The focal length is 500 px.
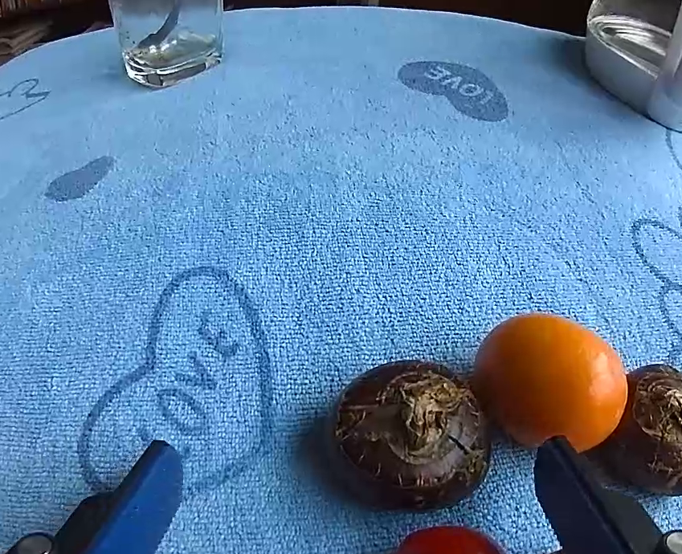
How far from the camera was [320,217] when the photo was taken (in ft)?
0.609

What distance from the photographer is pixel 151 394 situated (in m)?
0.135

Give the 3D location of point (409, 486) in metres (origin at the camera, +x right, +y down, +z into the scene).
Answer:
(0.015, 0.047, 0.105)

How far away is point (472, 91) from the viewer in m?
0.272

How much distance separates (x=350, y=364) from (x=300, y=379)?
0.016m

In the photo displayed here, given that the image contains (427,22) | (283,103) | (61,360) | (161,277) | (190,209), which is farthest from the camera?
(427,22)

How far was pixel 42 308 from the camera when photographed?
0.152 metres

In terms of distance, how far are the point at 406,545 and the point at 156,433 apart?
0.074 meters

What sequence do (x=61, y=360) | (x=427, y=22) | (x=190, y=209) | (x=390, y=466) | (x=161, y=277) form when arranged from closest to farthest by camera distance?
(x=390, y=466)
(x=61, y=360)
(x=161, y=277)
(x=190, y=209)
(x=427, y=22)

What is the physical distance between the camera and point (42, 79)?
0.287 m

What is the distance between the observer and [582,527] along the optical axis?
7.8 cm

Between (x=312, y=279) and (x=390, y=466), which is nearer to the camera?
(x=390, y=466)

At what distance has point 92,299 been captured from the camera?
6.14 inches

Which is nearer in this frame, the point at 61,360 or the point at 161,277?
the point at 61,360

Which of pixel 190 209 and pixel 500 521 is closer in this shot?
pixel 500 521

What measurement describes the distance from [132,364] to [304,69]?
0.698 ft

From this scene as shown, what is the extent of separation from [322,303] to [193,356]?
45mm

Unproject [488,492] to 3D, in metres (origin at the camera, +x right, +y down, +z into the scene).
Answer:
(0.039, 0.058, 0.120)

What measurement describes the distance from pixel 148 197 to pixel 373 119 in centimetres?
11.6

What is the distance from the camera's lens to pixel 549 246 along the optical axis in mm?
181

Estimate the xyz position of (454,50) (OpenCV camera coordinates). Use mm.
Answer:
(78, -160, 317)

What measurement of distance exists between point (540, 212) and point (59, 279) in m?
0.192

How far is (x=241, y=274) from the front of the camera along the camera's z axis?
166 mm
